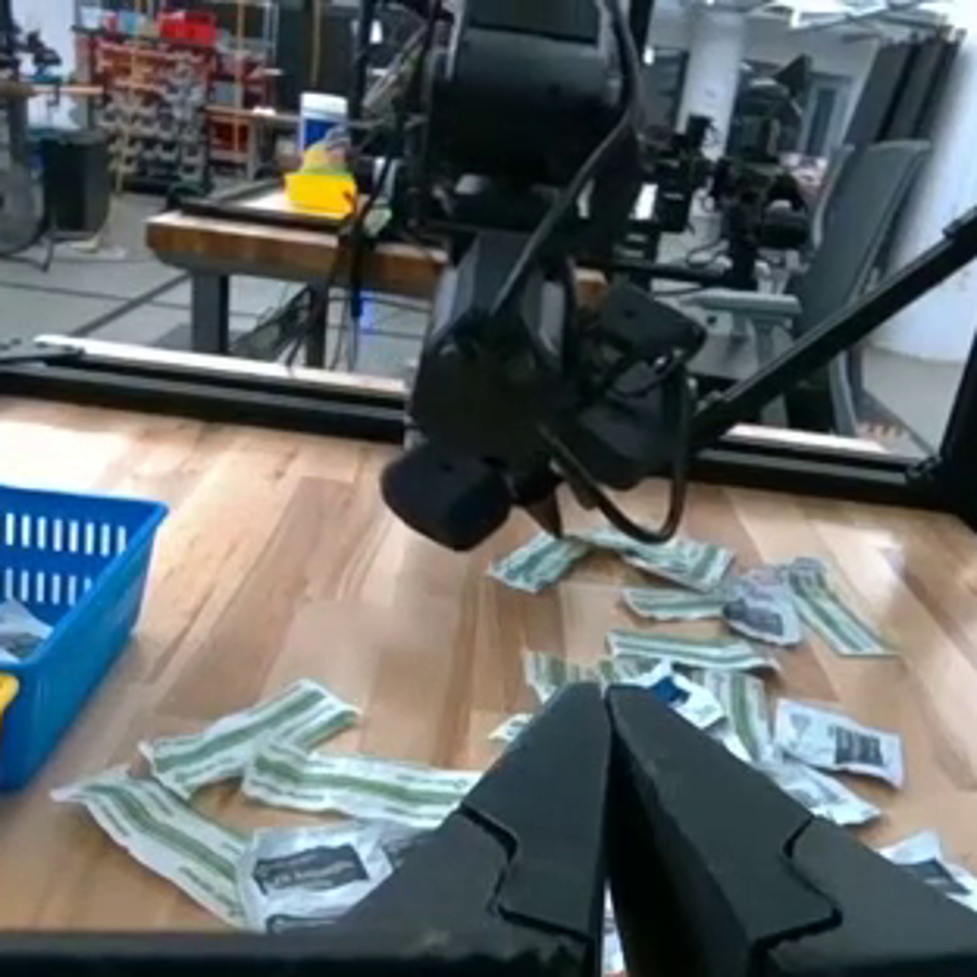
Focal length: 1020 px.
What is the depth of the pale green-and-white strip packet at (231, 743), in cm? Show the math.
True size ≈ 8.1 cm
Edge pixels: (156, 773), (340, 701)
Size in the image = √((340 - 156)² + (773 - 701)²) = 198 px
Distance from the camera = focal length × true size / size in the image = 1020 × 8.1 / 198 = 41.7 cm
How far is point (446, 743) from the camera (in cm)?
41.3
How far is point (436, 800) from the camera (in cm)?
37.5
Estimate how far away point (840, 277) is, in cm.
217.3
